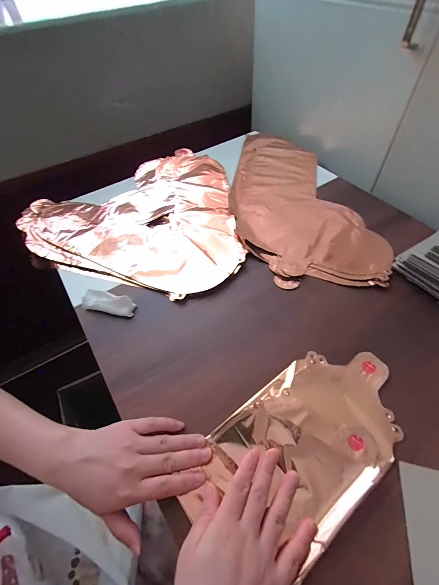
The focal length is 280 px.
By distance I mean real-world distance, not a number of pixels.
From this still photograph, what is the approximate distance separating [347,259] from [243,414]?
0.300 meters

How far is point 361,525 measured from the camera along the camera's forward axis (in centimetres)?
25.8

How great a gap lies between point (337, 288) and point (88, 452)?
1.230ft

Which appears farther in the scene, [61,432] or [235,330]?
[235,330]

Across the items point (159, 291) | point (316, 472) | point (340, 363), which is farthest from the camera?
point (159, 291)

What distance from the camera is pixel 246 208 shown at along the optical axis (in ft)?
1.777

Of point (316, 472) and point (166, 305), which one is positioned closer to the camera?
point (316, 472)

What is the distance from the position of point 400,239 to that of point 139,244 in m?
0.441

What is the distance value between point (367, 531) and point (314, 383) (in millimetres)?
137

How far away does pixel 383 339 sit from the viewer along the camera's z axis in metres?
0.367

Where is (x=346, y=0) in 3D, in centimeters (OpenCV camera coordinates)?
(32.3, -74.4, 71.0)

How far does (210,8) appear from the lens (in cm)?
74.4

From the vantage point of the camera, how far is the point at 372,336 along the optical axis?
369mm

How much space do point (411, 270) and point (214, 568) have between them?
423 millimetres

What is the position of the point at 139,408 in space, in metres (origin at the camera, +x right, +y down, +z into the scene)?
(-0.094, 0.136, 0.327)

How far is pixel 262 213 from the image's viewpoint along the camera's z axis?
0.533m

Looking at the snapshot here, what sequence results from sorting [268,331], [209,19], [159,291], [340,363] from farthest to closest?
[209,19] > [159,291] > [268,331] > [340,363]

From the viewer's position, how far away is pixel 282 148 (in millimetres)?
681

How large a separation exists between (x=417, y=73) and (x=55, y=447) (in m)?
0.733

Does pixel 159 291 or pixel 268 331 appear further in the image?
pixel 159 291

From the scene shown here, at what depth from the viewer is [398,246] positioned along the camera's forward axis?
1.491ft

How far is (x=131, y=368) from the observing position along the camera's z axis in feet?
1.185

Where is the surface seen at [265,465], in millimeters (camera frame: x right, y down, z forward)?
(46, 174, 280)
